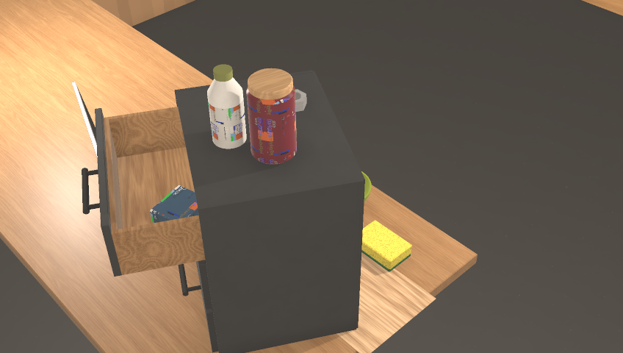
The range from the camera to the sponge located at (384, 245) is 1.53 m.
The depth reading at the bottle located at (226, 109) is 1.19 m.
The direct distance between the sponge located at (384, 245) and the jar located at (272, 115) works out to 0.50 m.
